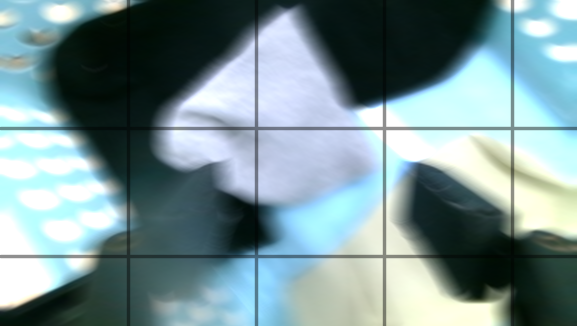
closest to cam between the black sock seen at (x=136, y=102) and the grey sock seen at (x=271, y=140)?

The grey sock is in front.

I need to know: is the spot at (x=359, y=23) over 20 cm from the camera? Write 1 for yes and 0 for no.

0

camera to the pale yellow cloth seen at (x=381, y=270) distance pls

The camera is 15.1 cm from the pale yellow cloth seen at (x=381, y=270).

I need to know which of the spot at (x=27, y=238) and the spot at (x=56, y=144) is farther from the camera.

The spot at (x=56, y=144) is further.

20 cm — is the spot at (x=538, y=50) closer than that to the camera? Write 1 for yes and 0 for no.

1

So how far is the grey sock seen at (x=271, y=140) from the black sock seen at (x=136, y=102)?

It comes to 7.9 cm.

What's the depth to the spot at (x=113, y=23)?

13.9 cm.

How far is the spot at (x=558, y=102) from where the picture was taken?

I'd estimate 14.2 cm.

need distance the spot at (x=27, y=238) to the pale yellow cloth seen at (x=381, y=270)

roughly 14.8 cm

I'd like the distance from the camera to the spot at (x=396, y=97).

Approximately 15.4 cm.

